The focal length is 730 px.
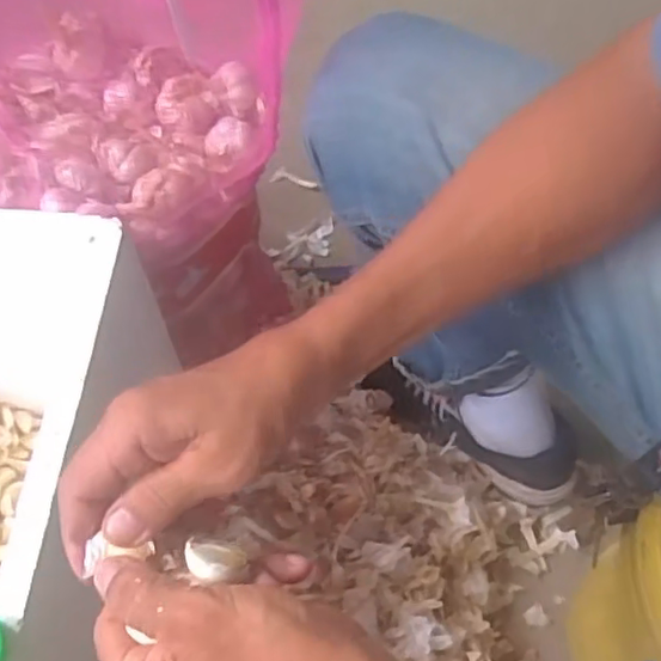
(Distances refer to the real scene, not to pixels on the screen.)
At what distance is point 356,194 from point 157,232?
192mm

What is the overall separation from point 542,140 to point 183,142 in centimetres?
33.8

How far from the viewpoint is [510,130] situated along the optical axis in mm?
385

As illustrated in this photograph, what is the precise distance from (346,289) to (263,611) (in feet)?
0.52

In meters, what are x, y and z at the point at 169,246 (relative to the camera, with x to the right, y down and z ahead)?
(-0.137, -0.068, 0.618)

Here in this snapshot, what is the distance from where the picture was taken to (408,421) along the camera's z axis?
32.02 inches

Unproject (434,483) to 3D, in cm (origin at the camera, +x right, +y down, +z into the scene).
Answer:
(10.9, 16.4, 75.4)

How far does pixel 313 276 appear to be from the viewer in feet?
3.19

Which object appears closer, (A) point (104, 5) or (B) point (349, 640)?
(B) point (349, 640)

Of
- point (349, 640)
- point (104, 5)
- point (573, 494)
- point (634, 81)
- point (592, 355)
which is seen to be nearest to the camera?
point (349, 640)

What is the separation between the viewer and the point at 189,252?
0.65 m

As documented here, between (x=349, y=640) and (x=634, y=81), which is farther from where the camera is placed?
(x=634, y=81)

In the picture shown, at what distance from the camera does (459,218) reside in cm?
37.3

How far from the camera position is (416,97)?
1.478ft

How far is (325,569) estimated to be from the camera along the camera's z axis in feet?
2.14

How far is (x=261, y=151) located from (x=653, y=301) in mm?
316

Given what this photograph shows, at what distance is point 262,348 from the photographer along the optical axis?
0.35 meters

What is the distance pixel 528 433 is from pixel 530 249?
1.243 feet

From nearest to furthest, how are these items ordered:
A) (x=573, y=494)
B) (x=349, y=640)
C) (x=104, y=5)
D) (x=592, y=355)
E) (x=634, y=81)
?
(x=349, y=640), (x=634, y=81), (x=592, y=355), (x=104, y=5), (x=573, y=494)

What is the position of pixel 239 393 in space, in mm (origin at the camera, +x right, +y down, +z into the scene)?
(-42, 30, 331)

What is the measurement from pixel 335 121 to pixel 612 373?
236mm

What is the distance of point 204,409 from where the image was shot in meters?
0.32
